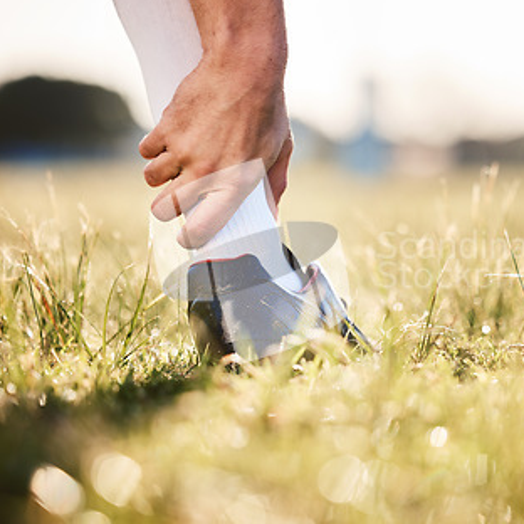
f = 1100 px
To pick up the dark shoe near 261,309, how wide is it across (inches)? Return JSON.
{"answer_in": 3.5}
how far away is the dark shoe near 261,309 from the camera in this shot
[inches] Return JSON.
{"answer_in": 38.6}
